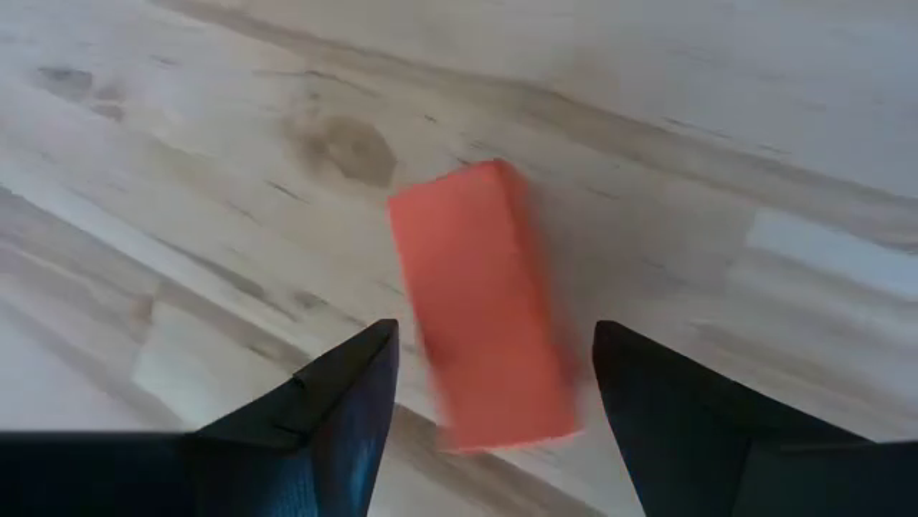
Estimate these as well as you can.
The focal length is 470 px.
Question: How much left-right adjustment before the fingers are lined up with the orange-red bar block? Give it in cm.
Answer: left 0.6

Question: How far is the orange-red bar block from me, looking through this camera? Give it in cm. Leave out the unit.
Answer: 10.1

